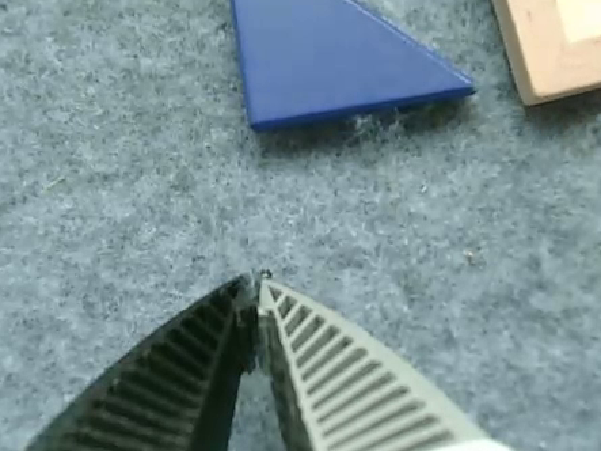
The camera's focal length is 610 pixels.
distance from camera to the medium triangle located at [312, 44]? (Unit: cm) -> 12.5cm, roughly.
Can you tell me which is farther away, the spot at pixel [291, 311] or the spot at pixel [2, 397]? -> The spot at pixel [2, 397] is deeper.
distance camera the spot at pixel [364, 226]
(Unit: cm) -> Around 13.4cm.
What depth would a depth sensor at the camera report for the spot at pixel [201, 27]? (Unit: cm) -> Approximately 13.7cm.
